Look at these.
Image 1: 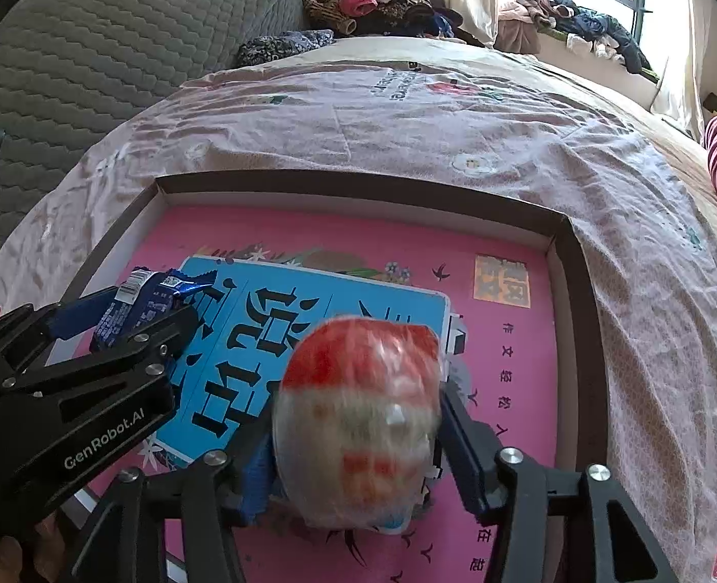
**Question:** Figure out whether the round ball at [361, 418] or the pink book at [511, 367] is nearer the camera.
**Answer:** I'd say the round ball.

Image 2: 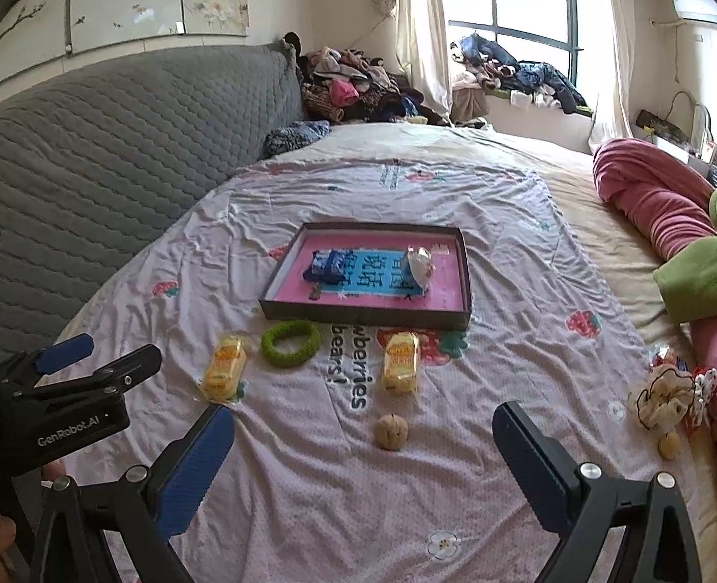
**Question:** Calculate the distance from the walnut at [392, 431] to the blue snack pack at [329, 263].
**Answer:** That's roughly 11.9 inches.

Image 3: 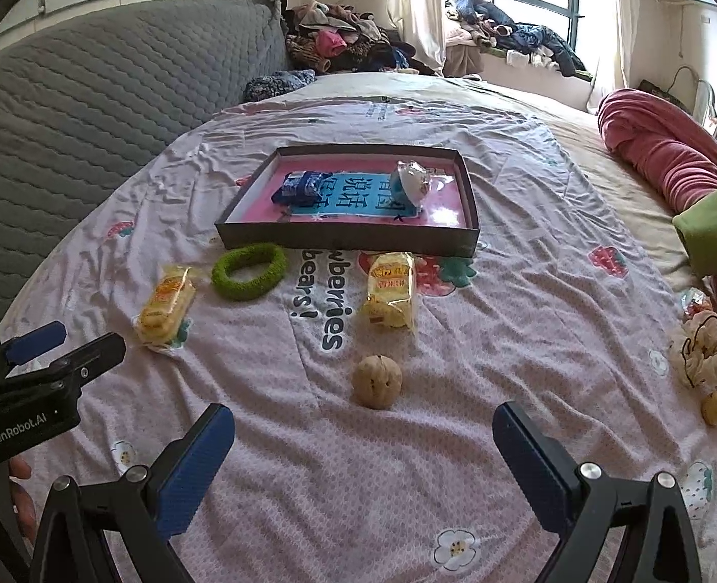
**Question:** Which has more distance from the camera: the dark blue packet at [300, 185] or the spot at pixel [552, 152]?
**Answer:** That's the spot at pixel [552, 152].

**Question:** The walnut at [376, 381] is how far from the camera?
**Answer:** Approximately 7.7 inches.

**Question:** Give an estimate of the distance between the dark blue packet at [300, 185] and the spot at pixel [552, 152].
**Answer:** I'd say 21.2 inches.

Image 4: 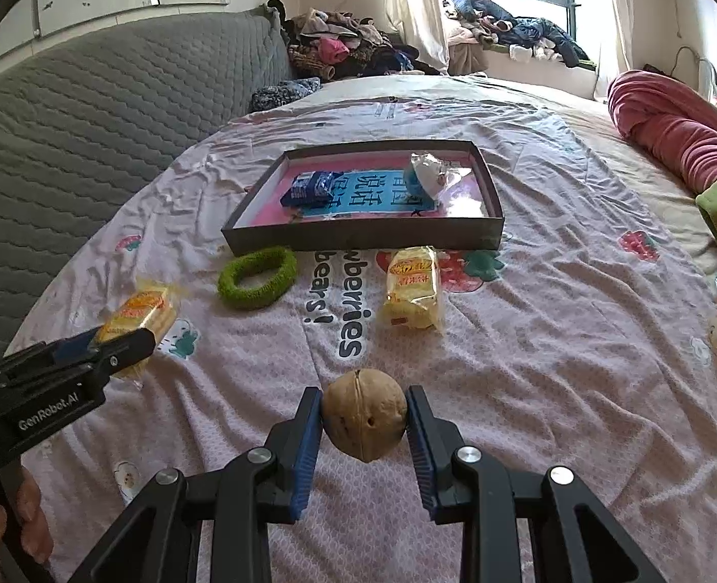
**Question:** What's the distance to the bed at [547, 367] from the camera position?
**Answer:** 6.8 inches or so.

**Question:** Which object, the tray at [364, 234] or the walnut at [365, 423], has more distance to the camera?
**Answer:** That would be the tray.

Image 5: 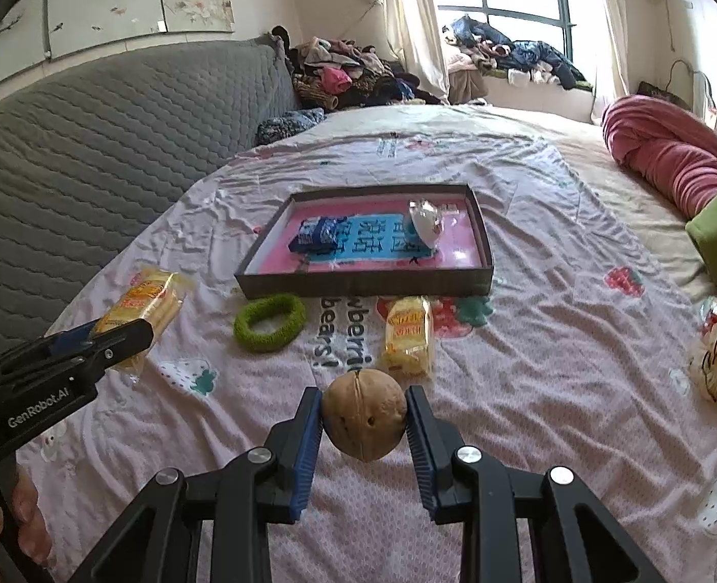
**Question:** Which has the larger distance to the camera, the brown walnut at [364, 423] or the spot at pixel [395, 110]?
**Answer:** The spot at pixel [395, 110] is deeper.

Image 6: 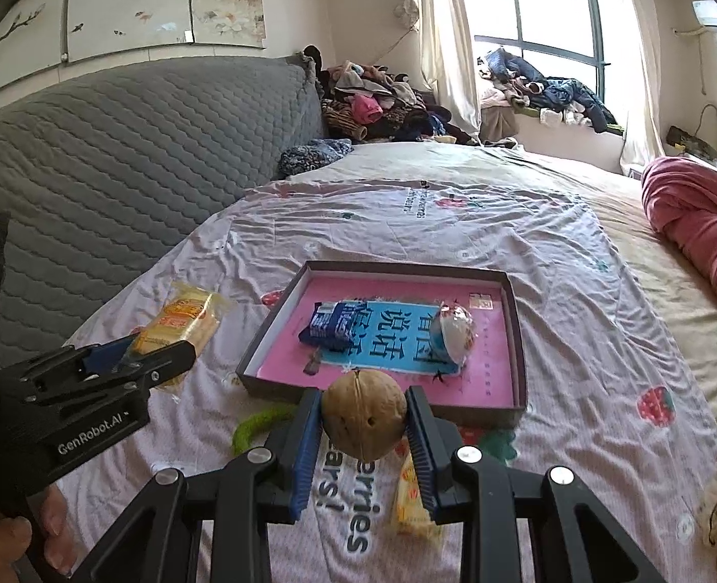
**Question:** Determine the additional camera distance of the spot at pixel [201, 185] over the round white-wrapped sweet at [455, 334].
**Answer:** 20.6 inches, approximately.

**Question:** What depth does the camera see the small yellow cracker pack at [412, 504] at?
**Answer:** The depth is 7.4 inches.

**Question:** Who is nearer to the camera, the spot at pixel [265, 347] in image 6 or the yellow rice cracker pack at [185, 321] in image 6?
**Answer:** Should be the yellow rice cracker pack at [185, 321] in image 6.

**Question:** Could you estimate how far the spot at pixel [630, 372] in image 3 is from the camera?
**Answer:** Around 7.5 inches.

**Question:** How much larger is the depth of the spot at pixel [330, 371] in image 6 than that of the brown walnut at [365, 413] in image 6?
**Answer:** By about 9.6 inches.

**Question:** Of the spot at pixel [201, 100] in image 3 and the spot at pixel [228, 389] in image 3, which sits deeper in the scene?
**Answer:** I think the spot at pixel [201, 100] in image 3.

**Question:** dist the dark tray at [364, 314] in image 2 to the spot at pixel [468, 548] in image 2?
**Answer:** Around 12.4 inches, point to point.

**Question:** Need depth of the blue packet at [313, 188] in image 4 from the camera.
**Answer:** 14.9 inches from the camera.

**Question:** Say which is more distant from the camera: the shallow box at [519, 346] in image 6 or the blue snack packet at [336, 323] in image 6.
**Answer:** The blue snack packet is deeper.

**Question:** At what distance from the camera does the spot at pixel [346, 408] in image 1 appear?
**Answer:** I'd say 2.8 inches.

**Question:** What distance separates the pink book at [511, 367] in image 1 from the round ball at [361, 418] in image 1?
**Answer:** Approximately 3.6 inches.

